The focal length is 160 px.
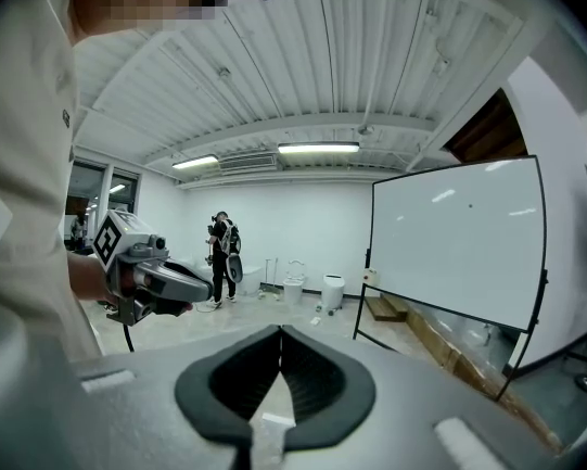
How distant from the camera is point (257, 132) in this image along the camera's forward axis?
2.176 m

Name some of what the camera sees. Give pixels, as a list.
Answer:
- whiteboard (459, 239)

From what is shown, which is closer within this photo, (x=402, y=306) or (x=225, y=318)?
(x=225, y=318)

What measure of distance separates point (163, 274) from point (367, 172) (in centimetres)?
346.8

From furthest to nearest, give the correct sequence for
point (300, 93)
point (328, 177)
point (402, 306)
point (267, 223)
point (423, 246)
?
point (267, 223), point (328, 177), point (402, 306), point (300, 93), point (423, 246)

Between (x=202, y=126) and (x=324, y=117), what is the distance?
1.930 m

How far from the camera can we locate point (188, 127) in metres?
2.169

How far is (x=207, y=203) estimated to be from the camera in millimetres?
4300

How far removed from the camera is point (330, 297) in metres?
2.722

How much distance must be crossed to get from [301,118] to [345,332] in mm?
2958

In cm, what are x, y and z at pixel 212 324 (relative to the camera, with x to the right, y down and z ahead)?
(-106.3, 117.2, 182.4)

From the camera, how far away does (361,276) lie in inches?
129.68

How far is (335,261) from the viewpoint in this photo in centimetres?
344.7

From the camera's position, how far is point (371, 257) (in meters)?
1.316

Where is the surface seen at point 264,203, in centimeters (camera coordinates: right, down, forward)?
(-70.3, -76.8, 388.7)

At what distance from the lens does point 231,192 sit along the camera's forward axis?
4.127 metres

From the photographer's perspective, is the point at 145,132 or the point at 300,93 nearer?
the point at 300,93

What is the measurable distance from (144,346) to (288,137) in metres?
3.523
